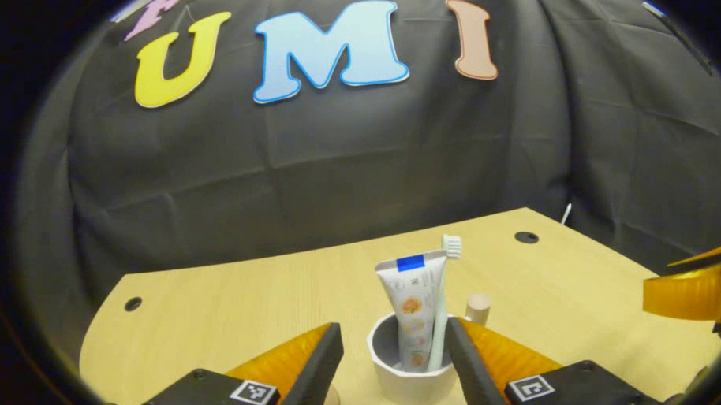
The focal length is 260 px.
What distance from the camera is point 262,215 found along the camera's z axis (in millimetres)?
630

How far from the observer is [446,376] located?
0.140 meters

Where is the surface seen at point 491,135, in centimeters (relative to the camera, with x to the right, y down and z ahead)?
(39.6, -24.2, 68.0)

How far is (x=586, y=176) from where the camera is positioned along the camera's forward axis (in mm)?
597

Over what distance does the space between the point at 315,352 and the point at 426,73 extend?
2.405ft

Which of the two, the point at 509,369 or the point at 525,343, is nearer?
the point at 509,369

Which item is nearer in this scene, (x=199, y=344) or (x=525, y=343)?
(x=525, y=343)

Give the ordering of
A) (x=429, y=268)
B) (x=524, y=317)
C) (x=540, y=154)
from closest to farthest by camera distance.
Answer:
(x=429, y=268), (x=524, y=317), (x=540, y=154)

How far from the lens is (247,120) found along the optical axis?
57.2 centimetres

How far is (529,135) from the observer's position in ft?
2.253

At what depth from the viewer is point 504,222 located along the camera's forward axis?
0.581 metres

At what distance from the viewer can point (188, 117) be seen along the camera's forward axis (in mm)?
530

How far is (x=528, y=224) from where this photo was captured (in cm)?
54.8

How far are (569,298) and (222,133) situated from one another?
84.1cm

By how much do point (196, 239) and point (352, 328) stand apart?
0.542m

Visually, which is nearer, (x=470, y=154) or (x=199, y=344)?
(x=199, y=344)

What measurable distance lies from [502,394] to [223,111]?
734 millimetres

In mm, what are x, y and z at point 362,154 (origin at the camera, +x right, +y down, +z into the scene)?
(3, -139, 639)

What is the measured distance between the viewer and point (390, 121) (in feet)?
2.062

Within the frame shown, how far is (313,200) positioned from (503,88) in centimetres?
70.6

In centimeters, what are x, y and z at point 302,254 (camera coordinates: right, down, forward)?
(-13.3, 12.9, 54.8)

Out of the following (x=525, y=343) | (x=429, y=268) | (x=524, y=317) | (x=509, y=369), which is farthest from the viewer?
(x=524, y=317)

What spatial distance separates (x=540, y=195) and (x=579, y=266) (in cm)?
50.3
